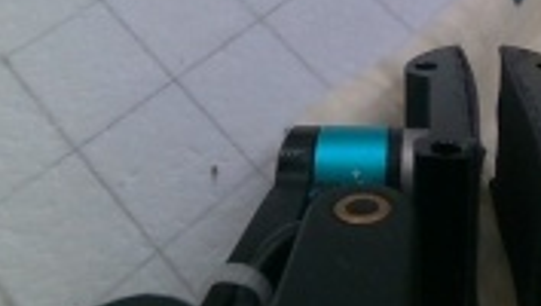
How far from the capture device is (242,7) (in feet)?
0.432

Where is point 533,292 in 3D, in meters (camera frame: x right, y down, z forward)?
(0.032, 0.017, 0.078)

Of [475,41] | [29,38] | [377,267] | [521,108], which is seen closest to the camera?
[377,267]

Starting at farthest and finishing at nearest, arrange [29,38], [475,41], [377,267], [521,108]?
1. [29,38]
2. [475,41]
3. [521,108]
4. [377,267]

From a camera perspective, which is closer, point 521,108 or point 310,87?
point 521,108

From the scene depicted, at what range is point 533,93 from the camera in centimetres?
8.3

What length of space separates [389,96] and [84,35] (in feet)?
0.199

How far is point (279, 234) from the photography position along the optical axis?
77 millimetres

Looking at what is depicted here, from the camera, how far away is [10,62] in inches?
5.17

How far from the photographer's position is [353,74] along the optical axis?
0.123 metres

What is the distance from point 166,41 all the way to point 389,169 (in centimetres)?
6.6

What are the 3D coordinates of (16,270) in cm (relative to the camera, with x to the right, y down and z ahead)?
(-3.8, 1.7, 11.5)

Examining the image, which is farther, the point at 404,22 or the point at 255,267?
the point at 404,22

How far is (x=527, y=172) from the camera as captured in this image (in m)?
0.079

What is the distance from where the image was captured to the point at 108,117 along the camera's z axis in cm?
12.5

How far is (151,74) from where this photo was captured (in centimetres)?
12.7

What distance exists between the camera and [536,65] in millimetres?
89

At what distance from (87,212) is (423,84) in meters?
0.060

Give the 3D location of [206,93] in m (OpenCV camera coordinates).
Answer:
(-0.011, -0.011, 0.125)

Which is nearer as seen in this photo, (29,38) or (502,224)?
(502,224)

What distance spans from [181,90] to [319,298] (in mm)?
74

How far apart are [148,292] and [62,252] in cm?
1.5

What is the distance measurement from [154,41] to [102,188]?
0.096 ft
